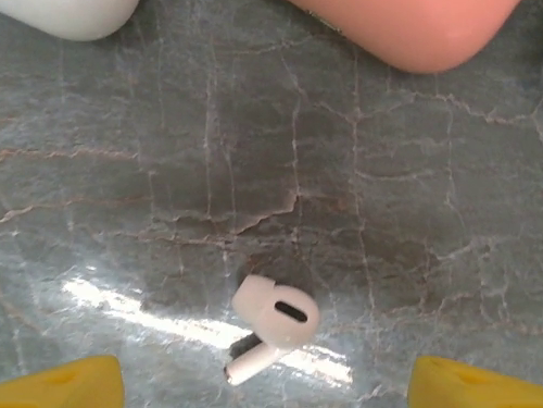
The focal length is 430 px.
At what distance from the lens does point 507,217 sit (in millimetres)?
104

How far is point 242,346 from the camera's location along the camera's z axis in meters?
0.116

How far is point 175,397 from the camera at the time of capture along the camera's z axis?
4.77 inches

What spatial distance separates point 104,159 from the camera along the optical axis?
0.107 meters

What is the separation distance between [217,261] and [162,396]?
0.150ft

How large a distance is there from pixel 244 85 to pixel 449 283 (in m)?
0.071

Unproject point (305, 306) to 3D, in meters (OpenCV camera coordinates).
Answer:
(0.008, 0.024, 0.101)

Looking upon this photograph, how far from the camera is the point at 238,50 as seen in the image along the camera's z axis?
100mm

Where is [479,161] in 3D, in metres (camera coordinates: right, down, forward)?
(0.049, -0.010, 0.101)

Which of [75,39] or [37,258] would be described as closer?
[75,39]

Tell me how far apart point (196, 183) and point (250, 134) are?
18 millimetres

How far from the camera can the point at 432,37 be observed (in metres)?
0.081

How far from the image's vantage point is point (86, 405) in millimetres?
75

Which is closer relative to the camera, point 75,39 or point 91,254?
point 75,39

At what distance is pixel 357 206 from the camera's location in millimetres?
106

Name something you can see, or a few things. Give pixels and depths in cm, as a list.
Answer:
- salmon-pink case (401, 2): 7.9 cm
